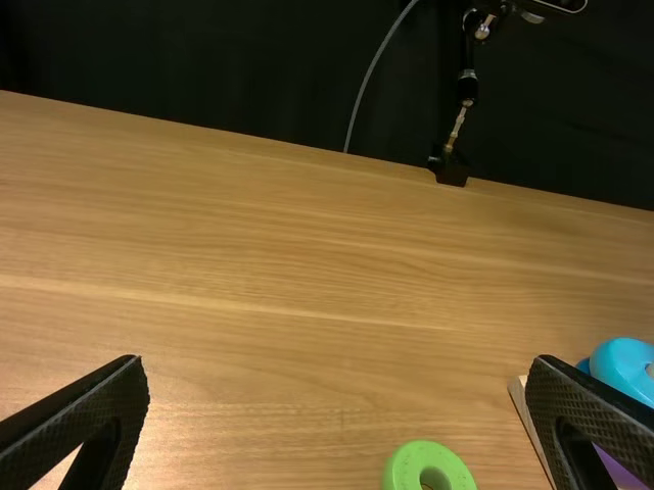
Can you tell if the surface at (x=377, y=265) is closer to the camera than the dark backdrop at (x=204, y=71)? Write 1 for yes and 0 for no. 1
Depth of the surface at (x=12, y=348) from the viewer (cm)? roughly 23.9 cm
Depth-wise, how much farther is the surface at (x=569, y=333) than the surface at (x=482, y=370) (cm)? roughly 6.2 cm
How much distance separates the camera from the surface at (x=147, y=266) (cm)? roughly 32.0 cm
